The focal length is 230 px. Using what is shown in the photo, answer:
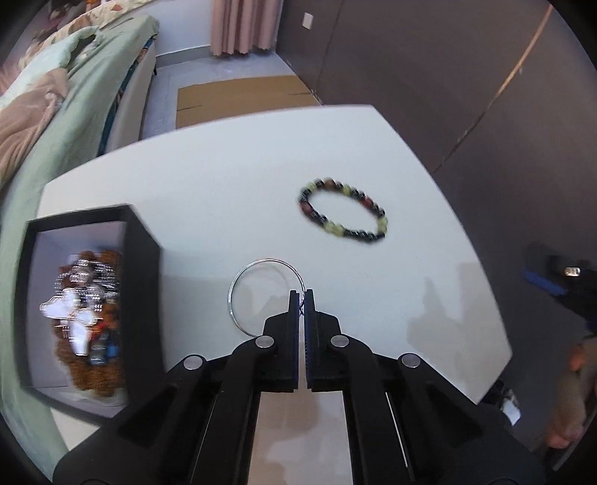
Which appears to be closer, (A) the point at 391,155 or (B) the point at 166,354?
(B) the point at 166,354

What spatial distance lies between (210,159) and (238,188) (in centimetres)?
4.4

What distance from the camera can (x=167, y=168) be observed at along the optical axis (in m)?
0.176

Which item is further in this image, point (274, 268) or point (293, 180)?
point (293, 180)

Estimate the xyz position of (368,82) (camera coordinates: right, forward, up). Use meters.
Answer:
(0.254, 0.668, 0.573)

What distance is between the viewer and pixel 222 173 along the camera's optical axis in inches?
7.20

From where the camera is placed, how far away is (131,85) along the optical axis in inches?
20.10

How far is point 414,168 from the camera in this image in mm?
228

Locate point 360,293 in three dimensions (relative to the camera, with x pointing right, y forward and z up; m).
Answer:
(0.045, 0.160, -0.040)

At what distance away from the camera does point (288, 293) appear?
0.500ft

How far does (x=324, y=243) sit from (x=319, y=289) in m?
0.035

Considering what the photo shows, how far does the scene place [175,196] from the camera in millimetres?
166

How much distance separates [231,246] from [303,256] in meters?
0.052

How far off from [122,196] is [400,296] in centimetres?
25.0

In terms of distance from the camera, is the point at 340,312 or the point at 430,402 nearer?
the point at 430,402

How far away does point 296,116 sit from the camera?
0.757 ft

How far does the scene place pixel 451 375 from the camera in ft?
0.451

